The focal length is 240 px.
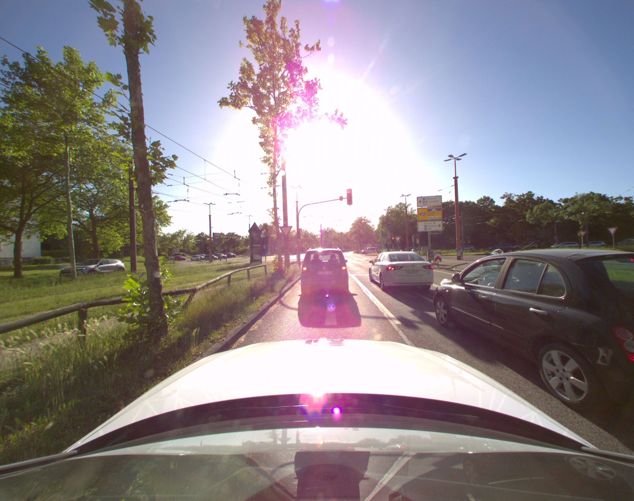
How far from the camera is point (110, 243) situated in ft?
106

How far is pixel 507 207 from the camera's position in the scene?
62.5 meters

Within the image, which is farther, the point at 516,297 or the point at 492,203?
the point at 492,203

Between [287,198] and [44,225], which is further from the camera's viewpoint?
[44,225]

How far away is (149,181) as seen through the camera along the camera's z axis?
366cm

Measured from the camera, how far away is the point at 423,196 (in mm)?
22282

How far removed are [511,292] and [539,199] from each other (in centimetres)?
7688

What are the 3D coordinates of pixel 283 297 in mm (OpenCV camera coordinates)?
(-1249, 1598, 7868)

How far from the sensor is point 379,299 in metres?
7.21

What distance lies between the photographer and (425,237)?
6777cm

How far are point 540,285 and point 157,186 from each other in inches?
229

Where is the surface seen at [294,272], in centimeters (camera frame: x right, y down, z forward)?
(-154, 133, 1350)

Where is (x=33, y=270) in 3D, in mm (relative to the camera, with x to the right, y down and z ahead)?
(-33833, 2497, 27904)

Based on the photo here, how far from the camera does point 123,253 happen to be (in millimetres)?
54890

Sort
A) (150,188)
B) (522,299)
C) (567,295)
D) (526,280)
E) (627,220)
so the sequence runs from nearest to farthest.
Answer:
(567,295), (522,299), (526,280), (150,188), (627,220)

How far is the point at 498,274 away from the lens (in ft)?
10.8

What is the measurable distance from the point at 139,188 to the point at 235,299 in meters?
3.74

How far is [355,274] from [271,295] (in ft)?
26.5

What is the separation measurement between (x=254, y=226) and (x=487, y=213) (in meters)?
58.6

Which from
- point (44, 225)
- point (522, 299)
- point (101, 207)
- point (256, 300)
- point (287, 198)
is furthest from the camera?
point (44, 225)

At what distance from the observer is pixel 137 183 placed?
3.73m

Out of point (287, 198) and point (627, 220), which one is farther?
point (627, 220)

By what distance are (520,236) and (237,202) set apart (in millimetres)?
68432
